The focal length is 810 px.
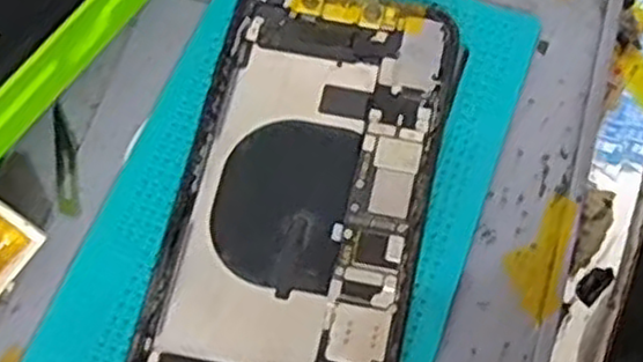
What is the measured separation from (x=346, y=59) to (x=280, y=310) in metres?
0.085

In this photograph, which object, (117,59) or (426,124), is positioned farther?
(117,59)

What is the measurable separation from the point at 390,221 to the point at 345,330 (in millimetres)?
35

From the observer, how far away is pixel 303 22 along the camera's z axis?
27.5 centimetres

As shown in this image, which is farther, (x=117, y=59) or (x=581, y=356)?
(x=117, y=59)

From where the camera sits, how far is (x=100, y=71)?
286 millimetres

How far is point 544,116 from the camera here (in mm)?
266

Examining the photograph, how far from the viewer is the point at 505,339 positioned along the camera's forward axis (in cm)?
24.1

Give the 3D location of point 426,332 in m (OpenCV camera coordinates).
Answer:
(0.032, 0.045, 0.242)

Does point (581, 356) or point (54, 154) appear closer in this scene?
point (581, 356)

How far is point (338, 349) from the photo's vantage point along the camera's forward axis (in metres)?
0.236

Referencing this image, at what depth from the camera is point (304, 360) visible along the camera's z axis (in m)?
0.238

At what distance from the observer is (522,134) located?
26.4 cm

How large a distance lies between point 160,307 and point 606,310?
0.136m

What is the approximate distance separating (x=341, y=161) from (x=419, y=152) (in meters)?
0.025

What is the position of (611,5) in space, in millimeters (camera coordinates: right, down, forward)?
(103, -63, 277)

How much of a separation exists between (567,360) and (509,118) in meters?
0.080

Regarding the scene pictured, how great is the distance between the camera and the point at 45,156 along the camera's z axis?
27.6cm

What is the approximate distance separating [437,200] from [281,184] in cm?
4.9

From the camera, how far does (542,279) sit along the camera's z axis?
246 millimetres

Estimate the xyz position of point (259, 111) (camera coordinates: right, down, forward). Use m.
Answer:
(-0.019, -0.023, 0.267)
